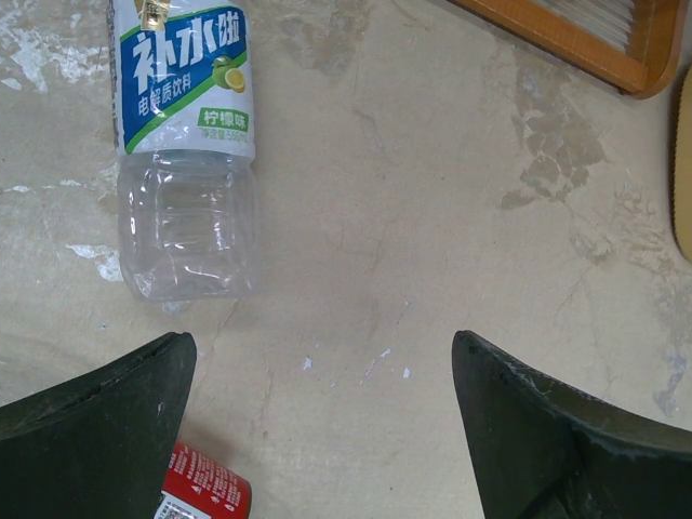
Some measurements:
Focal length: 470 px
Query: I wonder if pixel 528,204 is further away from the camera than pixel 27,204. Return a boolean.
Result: true
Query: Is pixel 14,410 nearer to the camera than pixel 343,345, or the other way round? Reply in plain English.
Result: In the depth comparison of pixel 343,345 and pixel 14,410, the closer one is pixel 14,410.
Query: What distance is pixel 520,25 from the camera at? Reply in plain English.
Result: Looking through the camera, pixel 520,25 is about 32.6 centimetres away.
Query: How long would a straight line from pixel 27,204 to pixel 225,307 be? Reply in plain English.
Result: Pixel 27,204 and pixel 225,307 are 11.5 centimetres apart.
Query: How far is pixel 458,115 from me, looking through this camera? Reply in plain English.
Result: From the viewpoint of this photo, pixel 458,115 is 33.2 centimetres away.
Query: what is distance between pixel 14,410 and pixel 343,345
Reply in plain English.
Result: The segment joining pixel 14,410 and pixel 343,345 has a length of 22.8 centimetres.
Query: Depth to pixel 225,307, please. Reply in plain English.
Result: The picture puts pixel 225,307 at a depth of 27.5 centimetres.
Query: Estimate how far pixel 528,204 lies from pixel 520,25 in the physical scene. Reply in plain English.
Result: The straight-line distance between pixel 520,25 and pixel 528,204 is 12.7 centimetres.
